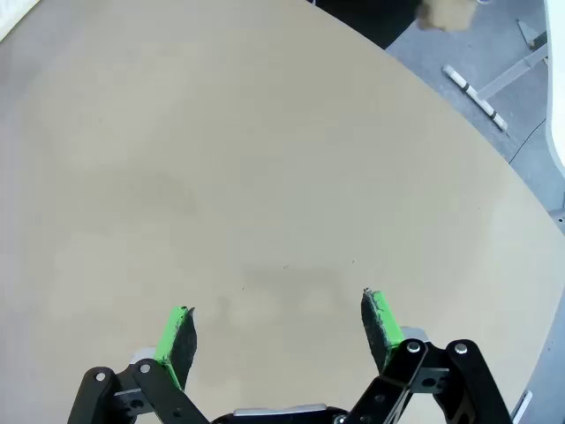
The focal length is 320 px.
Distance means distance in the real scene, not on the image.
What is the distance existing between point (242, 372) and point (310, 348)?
5.8 centimetres

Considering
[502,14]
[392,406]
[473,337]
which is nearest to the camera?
[392,406]

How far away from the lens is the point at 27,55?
0.299 meters

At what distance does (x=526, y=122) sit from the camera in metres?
1.154

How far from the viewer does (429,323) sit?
0.783 feet

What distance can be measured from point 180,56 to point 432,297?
1.065ft

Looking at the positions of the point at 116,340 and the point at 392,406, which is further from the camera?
the point at 116,340

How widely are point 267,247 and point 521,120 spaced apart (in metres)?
1.549

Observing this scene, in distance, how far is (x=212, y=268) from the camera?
25.0 cm

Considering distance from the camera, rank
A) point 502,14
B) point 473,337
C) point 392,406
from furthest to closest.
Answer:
point 502,14 > point 473,337 > point 392,406

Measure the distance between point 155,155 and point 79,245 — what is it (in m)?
0.109

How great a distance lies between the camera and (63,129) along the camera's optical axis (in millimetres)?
275

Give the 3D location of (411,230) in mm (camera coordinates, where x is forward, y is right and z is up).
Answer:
(251, 110, -7)

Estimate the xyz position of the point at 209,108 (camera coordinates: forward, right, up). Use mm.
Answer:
(272, -62, 102)

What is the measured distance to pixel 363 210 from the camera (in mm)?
255

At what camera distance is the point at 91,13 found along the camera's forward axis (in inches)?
11.85

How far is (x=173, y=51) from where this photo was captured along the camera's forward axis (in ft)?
0.932

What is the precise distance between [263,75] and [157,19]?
0.505 feet

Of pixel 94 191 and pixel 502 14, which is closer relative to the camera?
pixel 94 191

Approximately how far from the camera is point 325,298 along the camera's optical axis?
0.245m

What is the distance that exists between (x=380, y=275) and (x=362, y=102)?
0.153 m

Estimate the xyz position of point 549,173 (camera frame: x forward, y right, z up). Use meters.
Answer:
(1.121, 1.289, 0.230)

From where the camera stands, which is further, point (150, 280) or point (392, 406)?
point (150, 280)
